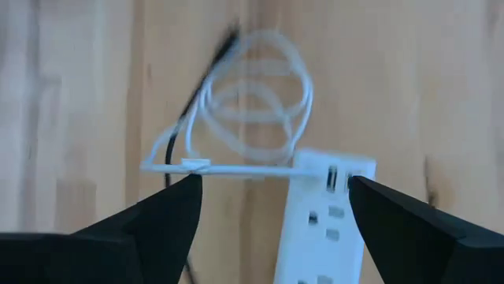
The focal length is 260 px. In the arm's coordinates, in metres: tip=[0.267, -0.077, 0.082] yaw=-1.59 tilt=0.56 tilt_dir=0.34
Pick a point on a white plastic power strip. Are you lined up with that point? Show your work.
White plastic power strip: at (320, 249)
Spot straight below the gripper: (289, 189)
Gap right in the picture ≈ 0.018 m
Gap up in the picture ≈ -0.036 m
Picture right, in the arm's axes = (cos(yaw), sin(yaw)) = (cos(-1.59), sin(-1.59)) = (-0.019, -1.000)
Picture up, in the arm's axes = (-sin(yaw), cos(yaw)) = (1.000, -0.019)
Move = gap right × picture right + gap up × picture up = 0.018 × (-0.019, -1.000) + (-0.036) × (1.000, -0.019) = (-0.036, -0.017) m
Goal = tip + move = (0.267, -0.077) + (-0.036, -0.017) = (0.231, -0.094) m
Length of the move = √((-0.036)² + (-0.017)²) = 0.040 m
Lined up (within 0.02 m)? 0.040 ≥ 0.02, so no
